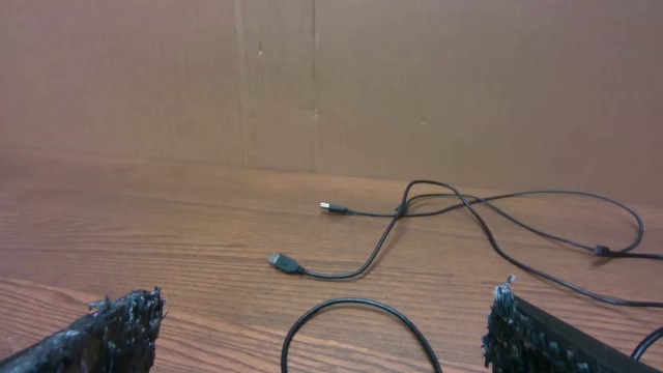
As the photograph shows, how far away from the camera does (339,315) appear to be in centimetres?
33.3

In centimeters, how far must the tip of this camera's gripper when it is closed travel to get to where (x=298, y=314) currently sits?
25.8

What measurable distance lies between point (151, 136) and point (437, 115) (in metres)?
0.580

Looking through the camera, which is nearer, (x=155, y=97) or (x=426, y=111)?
(x=426, y=111)

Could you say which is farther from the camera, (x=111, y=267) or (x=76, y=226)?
(x=76, y=226)

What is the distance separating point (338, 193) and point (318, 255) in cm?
17.9

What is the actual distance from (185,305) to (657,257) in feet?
1.839

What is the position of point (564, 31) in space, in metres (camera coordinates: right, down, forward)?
(0.345, -0.225, 0.487)

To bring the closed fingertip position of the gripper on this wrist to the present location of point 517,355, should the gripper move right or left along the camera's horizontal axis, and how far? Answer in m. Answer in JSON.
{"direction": "right", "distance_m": 0.047}

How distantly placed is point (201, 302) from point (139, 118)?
514 mm

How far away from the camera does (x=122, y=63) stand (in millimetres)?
663

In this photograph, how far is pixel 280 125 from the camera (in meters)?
0.639

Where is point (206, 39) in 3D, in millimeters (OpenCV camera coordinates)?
(-222, -264, 608)

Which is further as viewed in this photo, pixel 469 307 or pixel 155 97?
pixel 155 97

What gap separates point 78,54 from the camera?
678mm

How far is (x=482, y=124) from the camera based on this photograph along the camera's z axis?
55.9 centimetres

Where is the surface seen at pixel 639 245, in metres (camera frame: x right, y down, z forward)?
(0.411, 0.080, 0.440)

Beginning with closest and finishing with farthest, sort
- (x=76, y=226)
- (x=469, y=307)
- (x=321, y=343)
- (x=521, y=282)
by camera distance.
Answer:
(x=321, y=343), (x=469, y=307), (x=521, y=282), (x=76, y=226)

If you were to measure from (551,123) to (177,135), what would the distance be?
69.2 cm

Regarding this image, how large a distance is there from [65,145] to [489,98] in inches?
35.62

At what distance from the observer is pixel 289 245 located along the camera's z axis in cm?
44.3

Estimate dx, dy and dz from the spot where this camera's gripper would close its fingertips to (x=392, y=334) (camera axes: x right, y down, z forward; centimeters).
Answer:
(5.9, 10.4, 21.7)

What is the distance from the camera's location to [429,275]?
1.268 feet

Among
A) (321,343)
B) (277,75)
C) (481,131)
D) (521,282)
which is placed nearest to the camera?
(321,343)

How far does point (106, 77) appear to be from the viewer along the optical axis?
0.683 metres

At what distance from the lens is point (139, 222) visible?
1.615 ft

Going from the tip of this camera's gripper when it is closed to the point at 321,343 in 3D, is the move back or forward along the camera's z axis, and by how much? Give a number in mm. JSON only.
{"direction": "forward", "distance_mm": 208}
